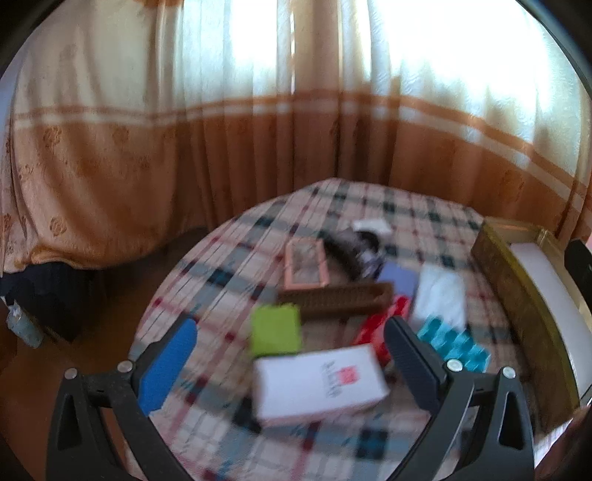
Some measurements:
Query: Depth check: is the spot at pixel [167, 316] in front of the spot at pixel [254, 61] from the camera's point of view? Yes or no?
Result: Yes.
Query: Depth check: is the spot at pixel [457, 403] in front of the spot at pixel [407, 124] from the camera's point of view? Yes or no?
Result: Yes.
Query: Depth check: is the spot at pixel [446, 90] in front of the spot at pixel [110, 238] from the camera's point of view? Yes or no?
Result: Yes.
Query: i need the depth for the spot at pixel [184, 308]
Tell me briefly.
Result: 0.18 meters, roughly.
